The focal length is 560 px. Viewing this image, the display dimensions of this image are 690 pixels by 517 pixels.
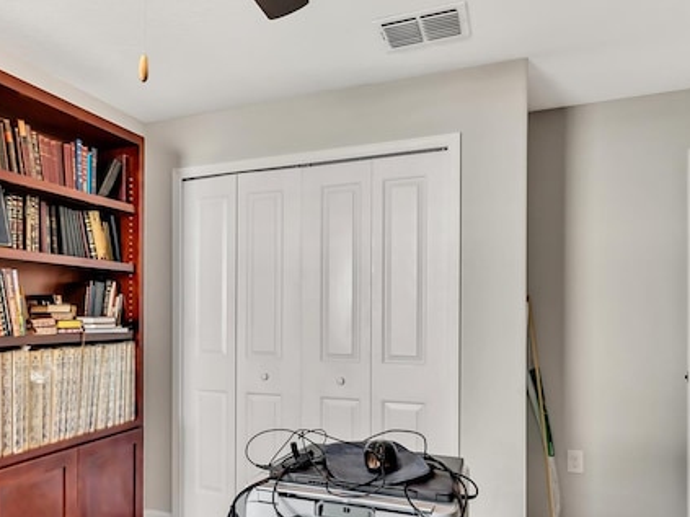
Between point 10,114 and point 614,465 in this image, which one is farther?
point 614,465

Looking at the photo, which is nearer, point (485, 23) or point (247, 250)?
point (485, 23)

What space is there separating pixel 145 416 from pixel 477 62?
2495 millimetres

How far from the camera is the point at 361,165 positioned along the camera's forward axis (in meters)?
2.73

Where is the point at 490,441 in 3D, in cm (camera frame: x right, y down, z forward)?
(62, 79, 248)

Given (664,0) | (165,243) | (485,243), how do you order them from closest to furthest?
(664,0)
(485,243)
(165,243)

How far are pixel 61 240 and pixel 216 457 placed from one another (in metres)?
1.40

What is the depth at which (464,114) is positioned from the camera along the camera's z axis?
259 cm

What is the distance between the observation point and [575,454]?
2.95 metres

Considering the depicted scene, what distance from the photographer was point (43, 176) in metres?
2.26

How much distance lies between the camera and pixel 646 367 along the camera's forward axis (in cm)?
290

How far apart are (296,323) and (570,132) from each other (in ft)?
5.77

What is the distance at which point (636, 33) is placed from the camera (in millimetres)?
2294

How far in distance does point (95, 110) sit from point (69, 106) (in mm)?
585

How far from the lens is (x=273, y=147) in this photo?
2.90 metres

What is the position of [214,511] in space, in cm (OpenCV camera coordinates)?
(-70, 135, 291)

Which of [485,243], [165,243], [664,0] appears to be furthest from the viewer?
[165,243]

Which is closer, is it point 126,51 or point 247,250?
point 126,51

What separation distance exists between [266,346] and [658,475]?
2.00 m

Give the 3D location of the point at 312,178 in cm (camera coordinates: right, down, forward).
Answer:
(-17, -40, 281)

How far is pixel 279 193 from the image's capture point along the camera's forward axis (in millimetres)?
2864

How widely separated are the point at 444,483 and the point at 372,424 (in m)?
1.75

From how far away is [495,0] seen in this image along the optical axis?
6.59 ft
